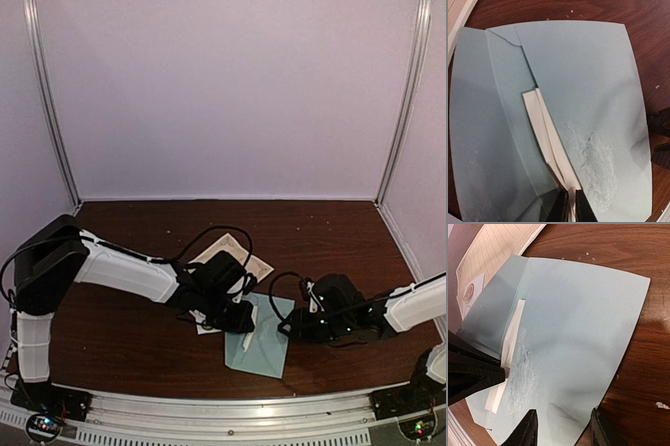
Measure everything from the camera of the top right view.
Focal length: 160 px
the white sticker strip at (x=546, y=134) depth value	9 centimetres
point (x=626, y=178) depth value	12 centimetres
point (x=582, y=182) depth value	10 centimetres
point (x=472, y=107) depth value	7 centimetres
point (x=563, y=179) depth value	9 centimetres
point (x=487, y=132) depth value	7 centimetres
